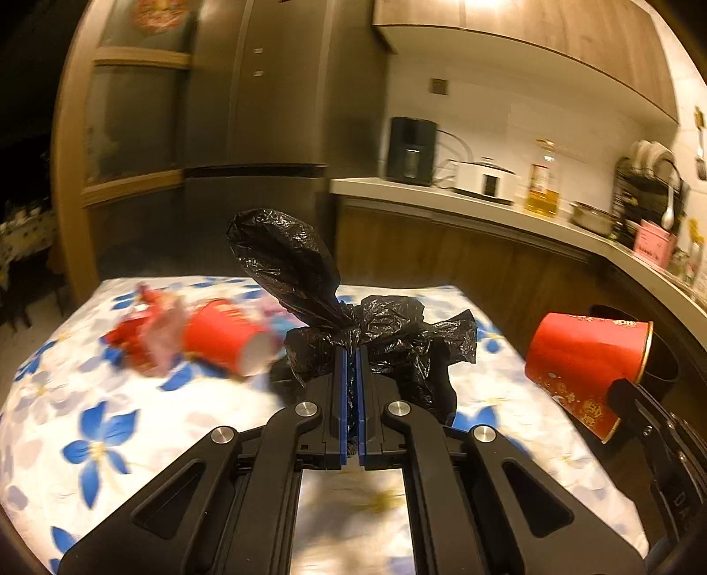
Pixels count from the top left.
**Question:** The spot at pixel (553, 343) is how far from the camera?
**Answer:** 13.6 centimeters

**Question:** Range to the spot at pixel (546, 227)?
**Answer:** 67.8 centimeters

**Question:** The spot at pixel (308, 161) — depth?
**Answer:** 76.4 centimeters

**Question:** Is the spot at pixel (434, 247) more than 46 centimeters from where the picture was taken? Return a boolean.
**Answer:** true

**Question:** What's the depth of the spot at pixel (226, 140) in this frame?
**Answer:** 83.1 centimeters

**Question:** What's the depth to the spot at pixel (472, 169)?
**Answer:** 92.5 centimeters

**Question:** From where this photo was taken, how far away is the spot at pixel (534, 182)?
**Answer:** 91.6 centimeters

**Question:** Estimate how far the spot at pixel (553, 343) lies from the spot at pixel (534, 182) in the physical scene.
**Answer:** 113.6 centimeters

